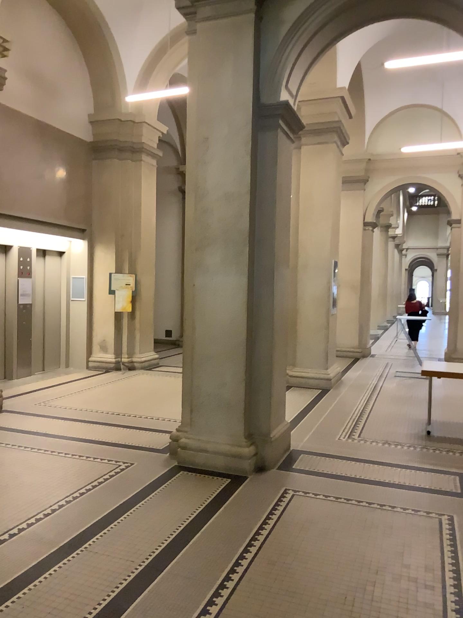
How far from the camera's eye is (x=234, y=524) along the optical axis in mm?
3441

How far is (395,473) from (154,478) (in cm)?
205

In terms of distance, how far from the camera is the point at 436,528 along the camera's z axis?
135 inches

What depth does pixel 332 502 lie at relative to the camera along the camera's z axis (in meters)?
3.82

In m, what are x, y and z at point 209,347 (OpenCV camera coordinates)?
(-0.19, 0.41, 4.61)

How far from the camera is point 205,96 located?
4570 millimetres

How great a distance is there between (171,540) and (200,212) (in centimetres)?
269

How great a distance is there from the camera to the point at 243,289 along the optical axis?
4457 millimetres

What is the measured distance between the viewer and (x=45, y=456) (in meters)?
4.60

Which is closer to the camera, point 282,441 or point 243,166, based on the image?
point 243,166

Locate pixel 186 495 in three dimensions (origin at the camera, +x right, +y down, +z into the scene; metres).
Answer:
(-0.34, 1.46, 3.89)

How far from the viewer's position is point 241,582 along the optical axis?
9.17 feet

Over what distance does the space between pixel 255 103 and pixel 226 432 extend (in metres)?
2.89

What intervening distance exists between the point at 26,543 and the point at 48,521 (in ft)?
0.94

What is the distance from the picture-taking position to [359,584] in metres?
2.79

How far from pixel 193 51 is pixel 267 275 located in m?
2.12

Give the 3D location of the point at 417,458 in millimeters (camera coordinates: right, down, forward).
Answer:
(1720, 1440, 4727)

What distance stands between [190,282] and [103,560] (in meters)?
2.44

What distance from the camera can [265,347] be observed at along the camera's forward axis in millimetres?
4578
